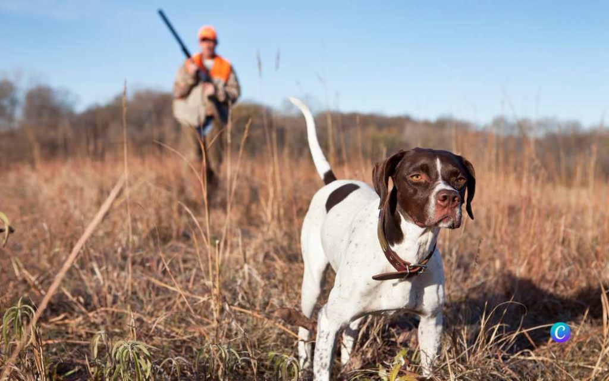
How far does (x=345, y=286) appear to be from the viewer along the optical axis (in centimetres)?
219

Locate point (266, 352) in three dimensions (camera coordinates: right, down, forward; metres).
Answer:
(-0.21, 0.87, 2.71)

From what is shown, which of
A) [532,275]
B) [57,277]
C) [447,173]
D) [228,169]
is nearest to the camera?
[57,277]

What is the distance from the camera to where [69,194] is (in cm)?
589

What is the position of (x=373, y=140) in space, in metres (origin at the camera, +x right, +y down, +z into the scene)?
(0.93, -0.67, 6.81)

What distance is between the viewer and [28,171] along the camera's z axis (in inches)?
321

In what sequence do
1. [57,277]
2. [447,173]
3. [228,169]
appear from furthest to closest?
[228,169]
[447,173]
[57,277]

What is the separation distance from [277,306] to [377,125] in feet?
16.2

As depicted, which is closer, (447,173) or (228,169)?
(447,173)

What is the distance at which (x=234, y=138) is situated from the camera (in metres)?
9.40

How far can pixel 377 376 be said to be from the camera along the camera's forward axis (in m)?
2.48

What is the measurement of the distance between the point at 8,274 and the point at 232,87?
376cm

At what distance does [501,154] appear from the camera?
4383mm

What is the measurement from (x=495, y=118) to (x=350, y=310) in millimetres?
2967

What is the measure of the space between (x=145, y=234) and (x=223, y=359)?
238 centimetres

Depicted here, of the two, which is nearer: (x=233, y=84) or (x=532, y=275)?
(x=532, y=275)

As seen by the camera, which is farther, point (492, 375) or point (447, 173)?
point (492, 375)

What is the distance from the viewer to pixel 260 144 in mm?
9312

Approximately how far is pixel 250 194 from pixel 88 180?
222 centimetres

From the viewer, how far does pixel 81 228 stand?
4.07 meters

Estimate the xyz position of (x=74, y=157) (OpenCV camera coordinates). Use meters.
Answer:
(-4.52, -0.65, 9.87)

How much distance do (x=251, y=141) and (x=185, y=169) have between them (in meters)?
3.76

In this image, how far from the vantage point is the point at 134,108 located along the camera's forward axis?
2188 cm
